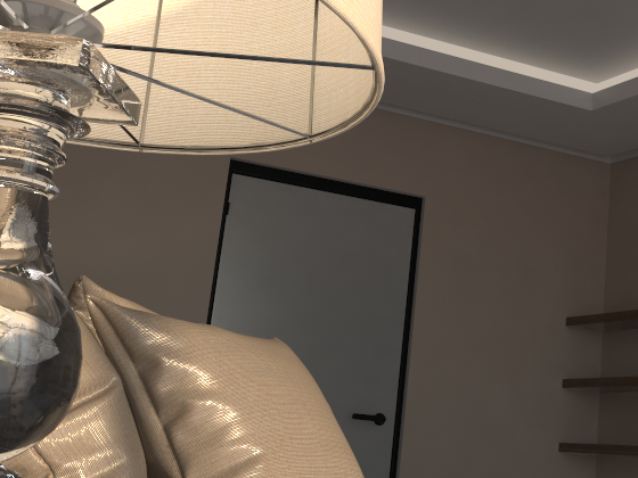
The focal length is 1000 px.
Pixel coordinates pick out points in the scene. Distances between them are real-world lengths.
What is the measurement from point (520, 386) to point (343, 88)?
446cm

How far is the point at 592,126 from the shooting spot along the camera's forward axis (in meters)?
4.93

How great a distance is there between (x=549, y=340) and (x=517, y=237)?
1.87ft

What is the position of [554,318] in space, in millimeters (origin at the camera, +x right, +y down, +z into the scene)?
(1236, 421, 5186)

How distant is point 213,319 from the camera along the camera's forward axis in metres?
4.71

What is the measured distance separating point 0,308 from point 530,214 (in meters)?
4.81

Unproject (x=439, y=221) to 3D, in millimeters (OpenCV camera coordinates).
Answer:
(611, -90, 5080)

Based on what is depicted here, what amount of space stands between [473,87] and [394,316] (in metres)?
1.20

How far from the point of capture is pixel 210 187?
476 cm

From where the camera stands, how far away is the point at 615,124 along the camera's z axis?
485cm

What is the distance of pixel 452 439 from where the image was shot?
4902mm

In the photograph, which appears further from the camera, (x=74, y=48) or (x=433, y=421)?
(x=433, y=421)

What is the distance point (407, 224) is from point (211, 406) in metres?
3.55

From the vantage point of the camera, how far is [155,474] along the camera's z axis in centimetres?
161

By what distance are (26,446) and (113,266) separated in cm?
399

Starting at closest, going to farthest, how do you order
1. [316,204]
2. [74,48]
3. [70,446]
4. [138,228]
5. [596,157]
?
[74,48] < [70,446] < [138,228] < [316,204] < [596,157]

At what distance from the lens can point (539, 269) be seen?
5.21 meters

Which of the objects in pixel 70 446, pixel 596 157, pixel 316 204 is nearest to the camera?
pixel 70 446

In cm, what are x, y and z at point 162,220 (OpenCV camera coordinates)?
(-69, -9, 467)

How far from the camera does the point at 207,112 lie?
36.1 inches

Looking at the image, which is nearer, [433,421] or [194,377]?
[194,377]

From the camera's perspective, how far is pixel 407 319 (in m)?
4.98

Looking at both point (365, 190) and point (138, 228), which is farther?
point (365, 190)
